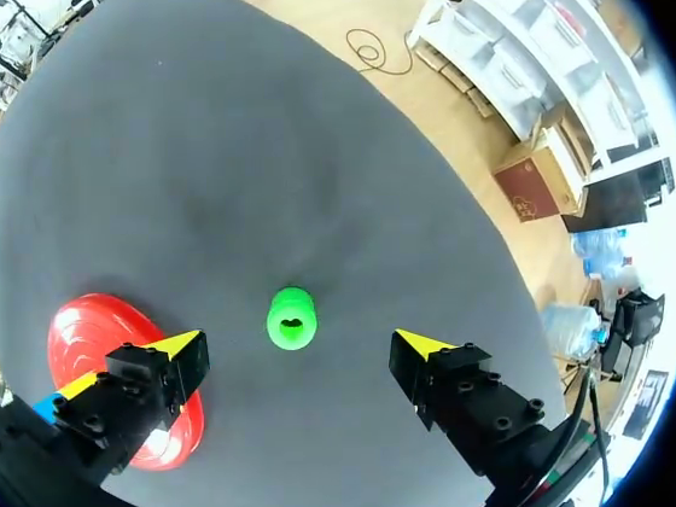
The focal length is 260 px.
Estimate depth: the spot at x=272, y=215. Answer in millimetres. Answer in JSON. Answer: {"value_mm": 165}
Is it the case that the spot at x=130, y=254 is closer to the camera than the spot at x=430, y=63? Answer in JSON. Answer: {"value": true}
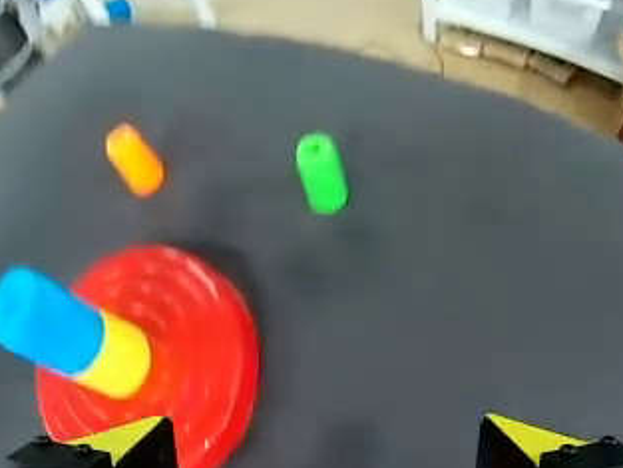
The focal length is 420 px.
Estimate depth: the spot at x=82, y=84. Answer in millimetres. Answer in JSON. Answer: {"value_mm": 490}
Is it the case that the spot at x=333, y=377 is closer to the camera than the spot at x=460, y=10? Answer in JSON. Answer: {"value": true}
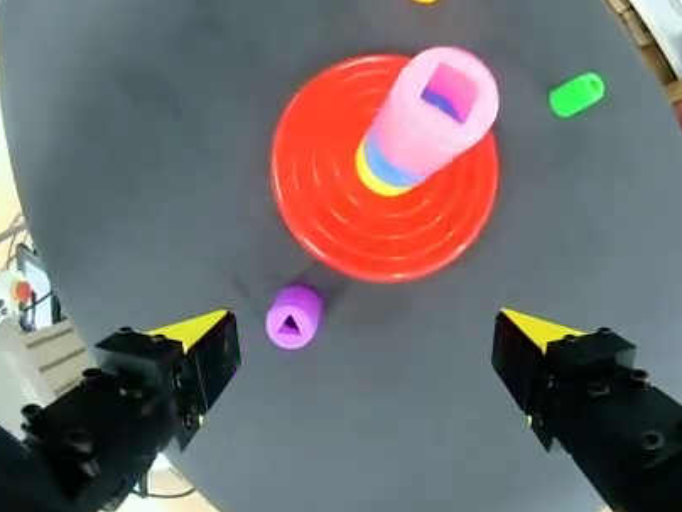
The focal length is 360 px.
Estimate depth: the spot at x=269, y=252. Answer in millimetres. Answer in JSON. Answer: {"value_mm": 269}
Is it the case that the spot at x=248, y=480 is closer to the camera than the spot at x=345, y=217? Answer in JSON. Answer: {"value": false}
